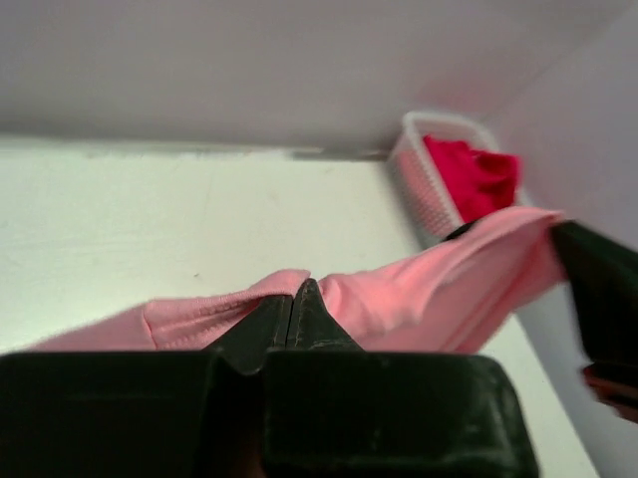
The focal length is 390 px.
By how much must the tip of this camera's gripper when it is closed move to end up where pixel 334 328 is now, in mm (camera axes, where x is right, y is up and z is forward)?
(11, -4, -55)

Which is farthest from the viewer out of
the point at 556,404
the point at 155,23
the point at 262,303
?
the point at 556,404

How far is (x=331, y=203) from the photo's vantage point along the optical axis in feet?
2.084

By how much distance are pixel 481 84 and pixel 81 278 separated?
2.272ft

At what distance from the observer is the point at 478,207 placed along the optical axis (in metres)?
0.744

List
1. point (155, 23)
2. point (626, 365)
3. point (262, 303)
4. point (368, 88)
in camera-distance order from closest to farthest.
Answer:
point (262, 303) < point (626, 365) < point (155, 23) < point (368, 88)

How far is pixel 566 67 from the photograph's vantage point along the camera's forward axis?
0.690m

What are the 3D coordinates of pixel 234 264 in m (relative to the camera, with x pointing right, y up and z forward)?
(-0.097, -0.027, 0.498)

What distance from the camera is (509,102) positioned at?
773 mm

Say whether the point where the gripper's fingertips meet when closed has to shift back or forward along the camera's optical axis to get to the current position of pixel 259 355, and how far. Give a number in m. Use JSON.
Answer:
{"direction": "back", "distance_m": 0.073}

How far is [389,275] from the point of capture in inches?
8.10

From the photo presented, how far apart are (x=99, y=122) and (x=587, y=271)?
0.497 meters

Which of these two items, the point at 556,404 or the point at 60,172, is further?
the point at 556,404

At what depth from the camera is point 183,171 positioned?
521 millimetres

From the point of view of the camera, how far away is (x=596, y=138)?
66.7 cm

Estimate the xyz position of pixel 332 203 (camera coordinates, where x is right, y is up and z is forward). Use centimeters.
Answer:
(3.4, 6.3, 63.7)

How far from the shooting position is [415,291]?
0.667ft

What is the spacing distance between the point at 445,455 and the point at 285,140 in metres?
0.635

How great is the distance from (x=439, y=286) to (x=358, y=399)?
19.4 cm

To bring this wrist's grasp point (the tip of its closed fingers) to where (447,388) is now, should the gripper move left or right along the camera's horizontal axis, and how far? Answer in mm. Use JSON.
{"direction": "right", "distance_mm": 17}

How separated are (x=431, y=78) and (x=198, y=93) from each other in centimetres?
36.8

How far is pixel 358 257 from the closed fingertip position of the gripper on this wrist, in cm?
46.9

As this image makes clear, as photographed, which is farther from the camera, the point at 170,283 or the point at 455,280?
the point at 170,283

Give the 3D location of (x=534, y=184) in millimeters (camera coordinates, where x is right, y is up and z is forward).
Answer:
(434, 113, 754)

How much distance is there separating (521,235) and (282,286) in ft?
0.541

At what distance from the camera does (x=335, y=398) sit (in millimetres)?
32
